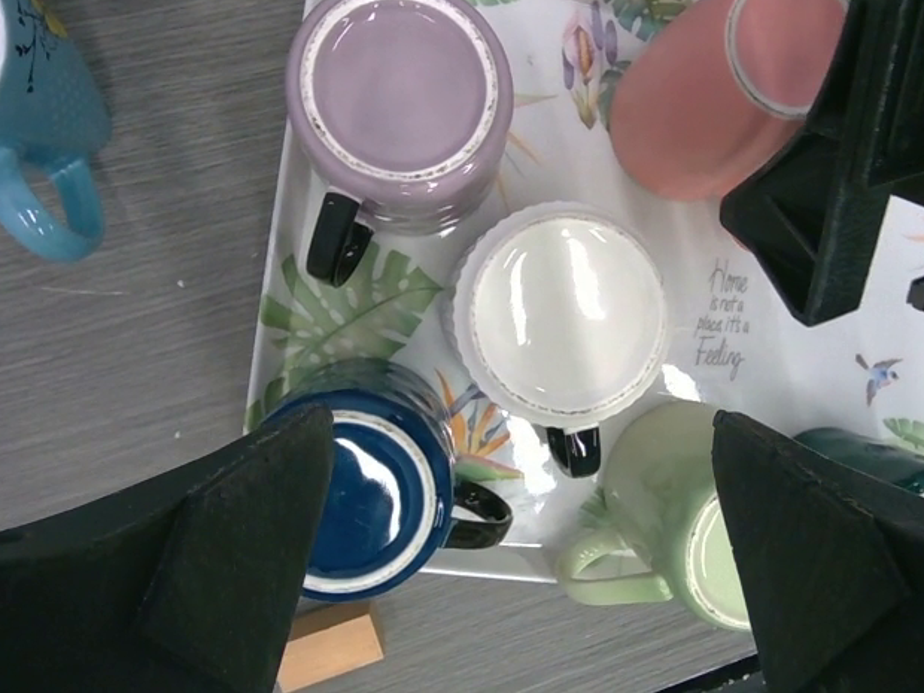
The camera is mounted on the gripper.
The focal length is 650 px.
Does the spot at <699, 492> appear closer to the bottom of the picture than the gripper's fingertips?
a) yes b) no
a) yes
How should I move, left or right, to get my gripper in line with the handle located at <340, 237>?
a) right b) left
b) left
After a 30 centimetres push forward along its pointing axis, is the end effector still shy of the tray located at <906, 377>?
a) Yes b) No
b) No
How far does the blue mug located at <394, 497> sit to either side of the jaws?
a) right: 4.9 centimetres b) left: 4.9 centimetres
b) left: 4.9 centimetres
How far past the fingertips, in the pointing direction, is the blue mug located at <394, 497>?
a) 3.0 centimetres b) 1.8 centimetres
a) 3.0 centimetres
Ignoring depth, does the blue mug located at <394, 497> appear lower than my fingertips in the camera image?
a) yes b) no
a) yes
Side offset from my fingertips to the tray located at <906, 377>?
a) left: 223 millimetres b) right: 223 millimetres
b) right: 223 millimetres
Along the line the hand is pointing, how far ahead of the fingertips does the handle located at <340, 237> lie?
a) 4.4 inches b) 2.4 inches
a) 4.4 inches
